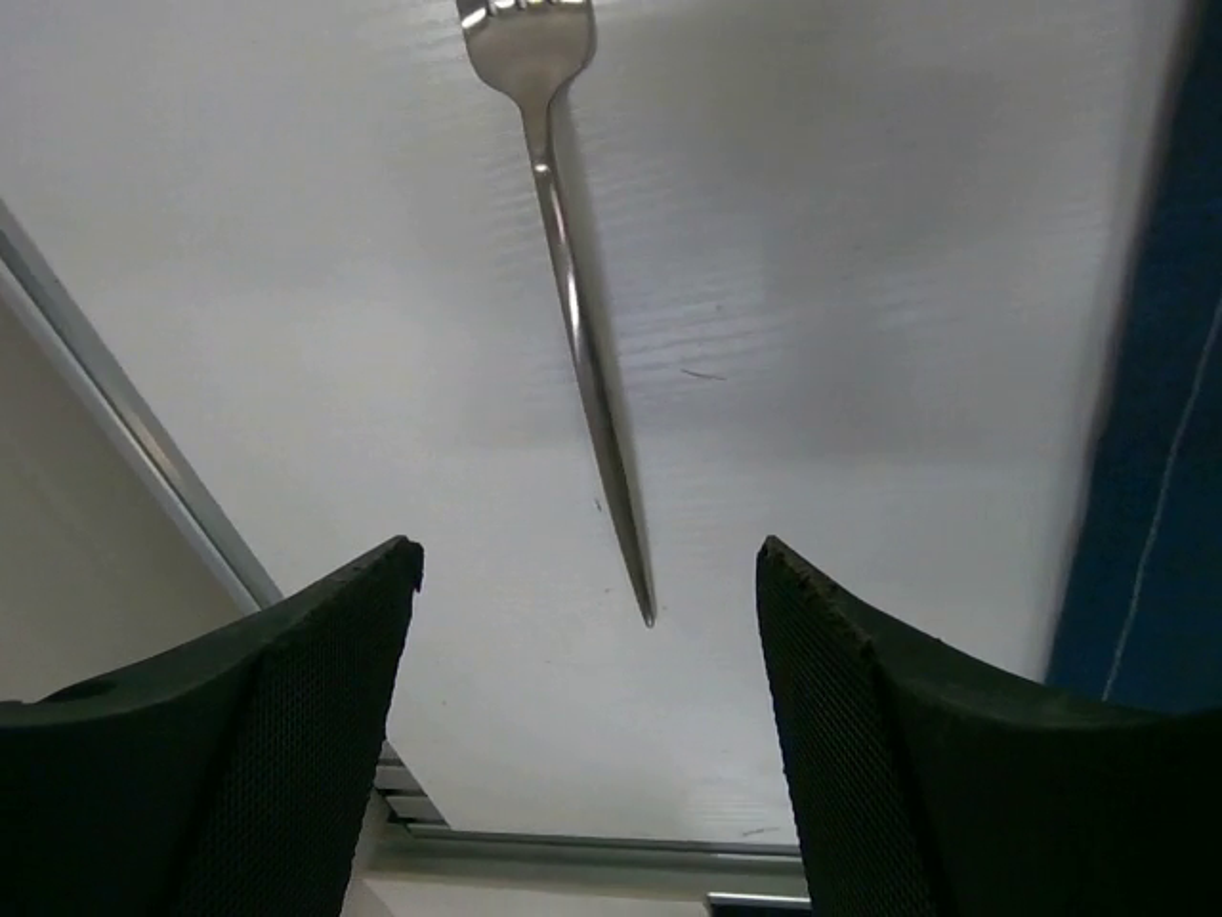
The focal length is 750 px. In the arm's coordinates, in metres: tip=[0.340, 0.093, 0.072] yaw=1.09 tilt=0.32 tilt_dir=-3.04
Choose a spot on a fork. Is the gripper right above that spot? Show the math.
Fork: at (527, 46)
Where the gripper would land: (631, 396)
Error right in the image ≈ -0.022 m
Error up in the image ≈ 0.082 m
Image right, in the arm's axes = (cos(yaw), sin(yaw)) = (cos(1.09), sin(1.09)) = (0.462, 0.887)
Image up, in the arm's axes = (-sin(yaw), cos(yaw)) = (-0.887, 0.462)
Move = error right * image right + error up * image up = -0.022 * (0.462, 0.887) + 0.082 * (-0.887, 0.462) = (-0.083, 0.018) m
New position = tip + move = (0.340, 0.093) + (-0.083, 0.018) = (0.257, 0.111) m
Distance to move = sqrt((-0.083)^2 + 0.018^2) = 0.085 m
Lined up (within 0.02 m)? 0.085 >= 0.02, so no
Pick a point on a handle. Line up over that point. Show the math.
Handle: at (537, 119)
Where the gripper would land: (631, 396)
Error right in the image ≈ -0.020 m
Error up in the image ≈ 0.069 m
Image right, in the arm's axes = (cos(yaw), sin(yaw)) = (cos(1.09), sin(1.09)) = (0.462, 0.887)
Image up, in the arm's axes = (-sin(yaw), cos(yaw)) = (-0.887, 0.462)
Move = error right * image right + error up * image up = -0.020 * (0.462, 0.887) + 0.069 * (-0.887, 0.462) = (-0.070, 0.014) m
New position = tip + move = (0.340, 0.093) + (-0.070, 0.014) = (0.270, 0.107) m
Distance to move = sqrt((-0.070)^2 + 0.014^2) = 0.071 m
Lined up before the move (within 0.02 m)? 0.071 >= 0.02, so no
